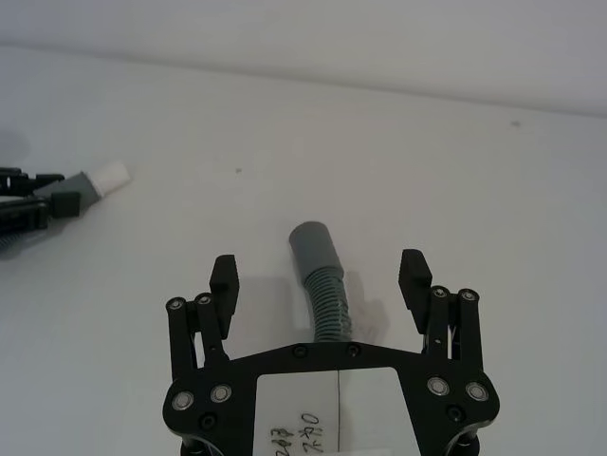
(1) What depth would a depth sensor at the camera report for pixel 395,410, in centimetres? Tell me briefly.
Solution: Seen from the camera, pixel 395,410 lies at a depth of 10 cm.
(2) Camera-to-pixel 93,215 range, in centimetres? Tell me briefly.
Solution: Looking through the camera, pixel 93,215 is about 28 cm away.
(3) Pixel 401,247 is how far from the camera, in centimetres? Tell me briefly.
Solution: Pixel 401,247 has a depth from the camera of 26 cm.
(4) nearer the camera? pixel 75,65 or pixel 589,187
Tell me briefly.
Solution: Measured from the camera, the closer of pixel 75,65 and pixel 589,187 is pixel 589,187.
